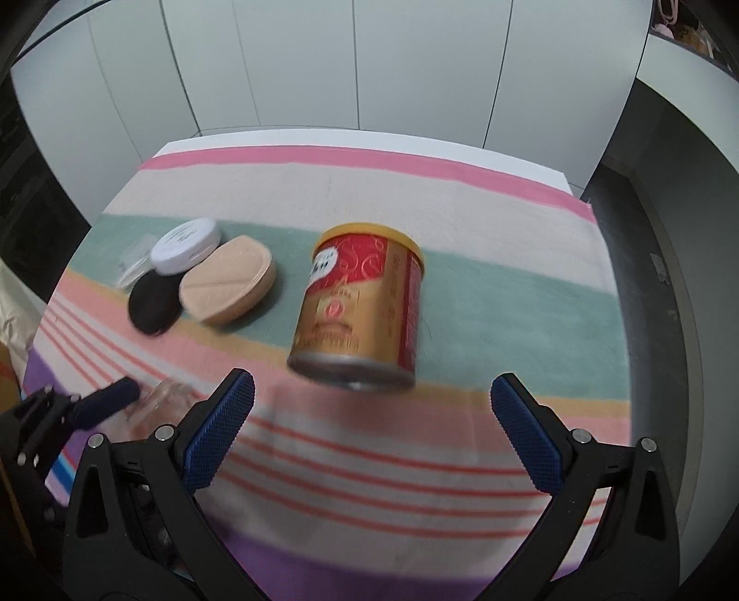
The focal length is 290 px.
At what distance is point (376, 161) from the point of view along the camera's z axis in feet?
0.77

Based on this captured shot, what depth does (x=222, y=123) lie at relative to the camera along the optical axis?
1053 mm

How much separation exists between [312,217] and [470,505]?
0.678 feet

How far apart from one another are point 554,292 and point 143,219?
1.200 feet

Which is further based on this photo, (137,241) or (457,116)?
(457,116)

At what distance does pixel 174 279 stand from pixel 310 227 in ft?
0.34

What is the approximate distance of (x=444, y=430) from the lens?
126 millimetres

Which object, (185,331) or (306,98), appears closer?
(185,331)

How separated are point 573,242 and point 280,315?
22.6 centimetres

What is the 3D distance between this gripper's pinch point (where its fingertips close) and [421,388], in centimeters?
2.9

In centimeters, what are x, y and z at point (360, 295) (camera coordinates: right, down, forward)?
(-0.4, 0.2, 10.7)

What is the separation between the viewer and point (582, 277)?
17.0 cm

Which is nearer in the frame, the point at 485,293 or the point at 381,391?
the point at 381,391

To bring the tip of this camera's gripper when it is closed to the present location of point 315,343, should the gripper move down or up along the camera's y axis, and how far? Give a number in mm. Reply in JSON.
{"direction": "up", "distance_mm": 18}

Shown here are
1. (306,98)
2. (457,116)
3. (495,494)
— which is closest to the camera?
(495,494)

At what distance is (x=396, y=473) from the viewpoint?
0.12 m

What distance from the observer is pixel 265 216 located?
203 mm

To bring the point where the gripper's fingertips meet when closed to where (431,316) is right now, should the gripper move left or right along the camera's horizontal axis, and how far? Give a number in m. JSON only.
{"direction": "right", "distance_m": 0.033}

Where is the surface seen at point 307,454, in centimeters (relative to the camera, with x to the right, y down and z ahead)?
(-3.1, 8.0, 12.1)

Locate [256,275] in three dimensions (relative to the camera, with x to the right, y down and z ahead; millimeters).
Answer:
(-62, -9, 146)

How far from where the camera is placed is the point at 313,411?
132 mm

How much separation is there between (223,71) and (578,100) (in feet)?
4.36

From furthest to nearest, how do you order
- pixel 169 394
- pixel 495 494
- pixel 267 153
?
pixel 267 153 → pixel 169 394 → pixel 495 494

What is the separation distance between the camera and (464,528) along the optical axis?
9.8 cm

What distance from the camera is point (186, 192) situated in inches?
9.02

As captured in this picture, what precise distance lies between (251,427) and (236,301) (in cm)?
6.7

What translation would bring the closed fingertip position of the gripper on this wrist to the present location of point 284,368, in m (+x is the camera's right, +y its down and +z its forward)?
(-0.047, 0.005, 0.014)
